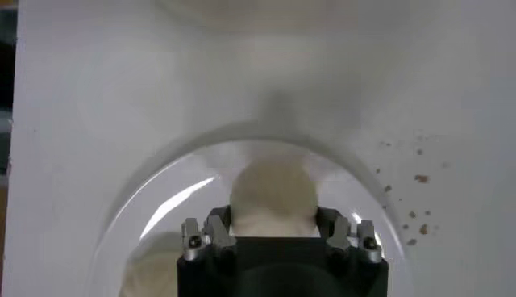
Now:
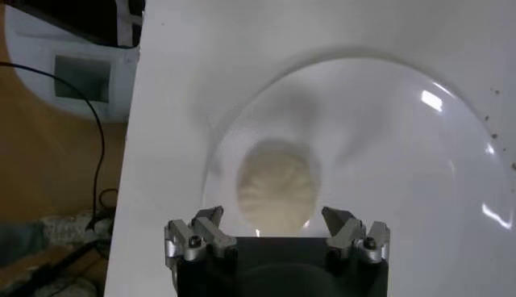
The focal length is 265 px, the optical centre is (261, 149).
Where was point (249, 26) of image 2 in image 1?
[121, 123]
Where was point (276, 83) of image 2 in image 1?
[146, 181]
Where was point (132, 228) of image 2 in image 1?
out of view
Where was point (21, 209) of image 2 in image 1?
out of view
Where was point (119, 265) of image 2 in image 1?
out of view
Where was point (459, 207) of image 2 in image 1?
hidden
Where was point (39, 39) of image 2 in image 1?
out of view
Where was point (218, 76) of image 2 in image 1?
[96, 177]
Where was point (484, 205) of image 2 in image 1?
hidden
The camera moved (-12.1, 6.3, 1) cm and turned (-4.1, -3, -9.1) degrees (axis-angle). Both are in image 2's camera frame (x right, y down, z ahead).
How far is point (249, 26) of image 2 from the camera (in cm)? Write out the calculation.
In image 1: (121, 123)
Lens distortion: small
With the camera's turn undone = (121, 123) rotated by (4.1, 3, 9.1) degrees = (144, 84)
Parallax in x = 144 - 249 = -105 px
Pixels from centre = 144 - 261 = -117 px
Depth = (focal length · move right - pixels from centre · move ahead) / parallax = (265 · (-12.1) - (-117) · 1) / (-105) = (-3206.5 - (-117)) / (-105) = -3089.5 / (-105) = 29.4 cm
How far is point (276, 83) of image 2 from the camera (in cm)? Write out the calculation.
In image 1: (146, 181)
Lens distortion: small
With the camera's turn undone = (146, 181) rotated by (4.1, 3, 9.1) degrees = (160, 144)
Parallax in x = 160 - 276 = -116 px
Pixels from centre = 160 - 261 = -101 px
Depth = (focal length · move right - pixels from centre · move ahead) / parallax = (265 · (-12.1) - (-101) · 1) / (-116) = (-3206.5 - (-101)) / (-116) = -3105.5 / (-116) = 26.8 cm
